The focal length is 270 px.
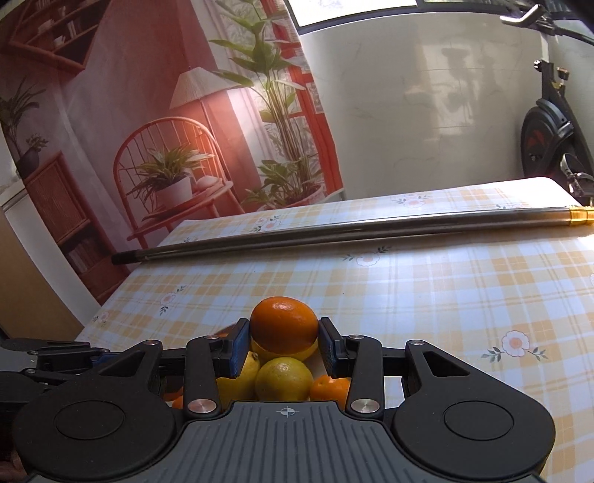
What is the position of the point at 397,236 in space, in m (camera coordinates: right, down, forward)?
(0.159, -0.033, 0.367)

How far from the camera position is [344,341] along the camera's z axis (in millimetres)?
105

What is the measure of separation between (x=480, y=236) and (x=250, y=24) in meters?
1.104

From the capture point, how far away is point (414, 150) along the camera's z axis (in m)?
1.242

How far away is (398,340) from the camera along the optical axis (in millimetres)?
244

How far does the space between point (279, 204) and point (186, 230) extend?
578 mm

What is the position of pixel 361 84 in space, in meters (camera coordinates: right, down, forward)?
(0.372, -0.851, 1.114)

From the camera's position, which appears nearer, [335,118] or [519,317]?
[519,317]

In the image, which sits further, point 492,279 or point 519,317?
point 492,279

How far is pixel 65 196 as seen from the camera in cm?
76.4

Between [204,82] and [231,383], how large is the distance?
40.01 inches

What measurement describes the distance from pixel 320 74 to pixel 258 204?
736 mm

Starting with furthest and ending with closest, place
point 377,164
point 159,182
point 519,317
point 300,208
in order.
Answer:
point 377,164
point 159,182
point 300,208
point 519,317

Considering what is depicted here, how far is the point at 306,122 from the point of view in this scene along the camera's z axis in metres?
1.080

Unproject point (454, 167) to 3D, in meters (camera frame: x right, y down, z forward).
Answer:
(0.909, -0.493, 1.216)

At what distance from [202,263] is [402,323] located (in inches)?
14.27

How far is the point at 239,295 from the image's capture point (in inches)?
15.13

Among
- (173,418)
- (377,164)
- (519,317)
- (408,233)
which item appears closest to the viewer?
(173,418)

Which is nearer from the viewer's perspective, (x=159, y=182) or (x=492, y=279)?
(x=492, y=279)

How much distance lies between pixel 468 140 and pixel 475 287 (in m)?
1.296

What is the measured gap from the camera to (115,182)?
0.848m

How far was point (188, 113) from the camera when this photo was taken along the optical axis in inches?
34.18

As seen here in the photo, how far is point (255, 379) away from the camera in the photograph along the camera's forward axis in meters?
0.214
